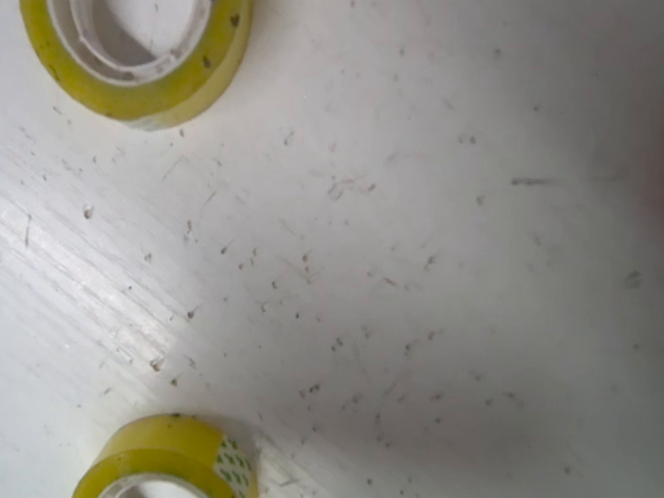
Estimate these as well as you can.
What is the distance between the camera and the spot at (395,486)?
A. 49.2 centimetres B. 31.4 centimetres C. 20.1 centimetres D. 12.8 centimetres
D. 12.8 centimetres
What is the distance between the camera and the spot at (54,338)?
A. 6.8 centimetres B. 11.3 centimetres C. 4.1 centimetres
B. 11.3 centimetres
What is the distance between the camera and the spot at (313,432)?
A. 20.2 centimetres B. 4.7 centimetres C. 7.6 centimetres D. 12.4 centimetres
D. 12.4 centimetres
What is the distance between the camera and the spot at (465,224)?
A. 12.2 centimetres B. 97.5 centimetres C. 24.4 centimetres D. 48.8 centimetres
A. 12.2 centimetres
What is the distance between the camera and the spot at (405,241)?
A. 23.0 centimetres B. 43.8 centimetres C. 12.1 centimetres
C. 12.1 centimetres
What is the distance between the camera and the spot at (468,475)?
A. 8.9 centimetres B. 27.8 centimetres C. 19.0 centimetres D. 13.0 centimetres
D. 13.0 centimetres
